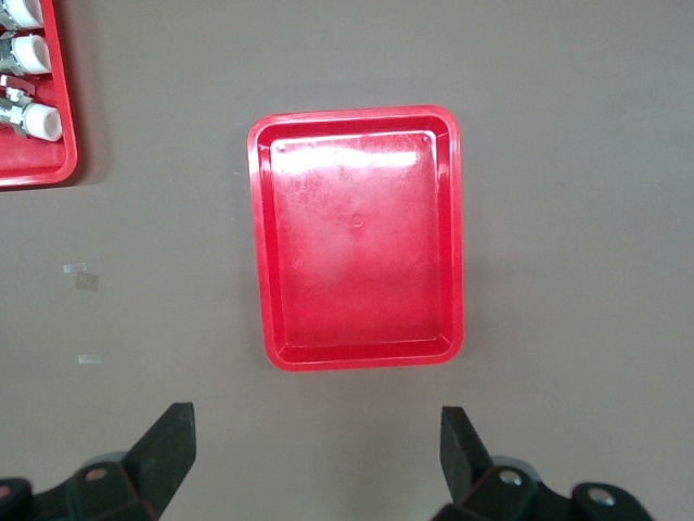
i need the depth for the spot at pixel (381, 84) 53.7 cm
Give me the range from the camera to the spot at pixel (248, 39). 53.0 cm
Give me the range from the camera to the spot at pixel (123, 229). 56.4 cm
